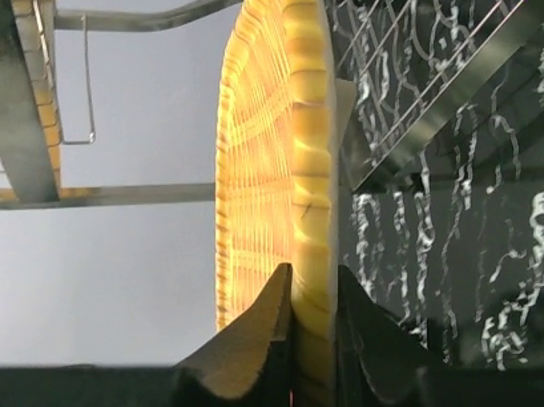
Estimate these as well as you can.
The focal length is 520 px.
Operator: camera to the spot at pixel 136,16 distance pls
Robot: ~0.538 m.
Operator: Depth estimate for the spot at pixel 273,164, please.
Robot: ~0.212 m.
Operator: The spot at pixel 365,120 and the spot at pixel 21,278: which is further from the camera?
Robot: The spot at pixel 21,278.
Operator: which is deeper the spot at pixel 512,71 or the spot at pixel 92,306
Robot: The spot at pixel 92,306.
